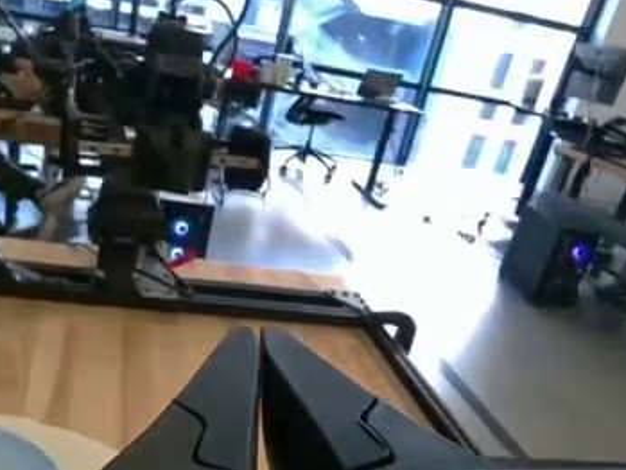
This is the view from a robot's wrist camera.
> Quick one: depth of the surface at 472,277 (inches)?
148 in
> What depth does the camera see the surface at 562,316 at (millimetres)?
3519 mm
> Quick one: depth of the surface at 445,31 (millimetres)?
5091 mm
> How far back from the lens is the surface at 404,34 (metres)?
5.04 m
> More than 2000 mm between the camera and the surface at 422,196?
yep
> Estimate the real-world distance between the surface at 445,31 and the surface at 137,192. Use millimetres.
4841 mm
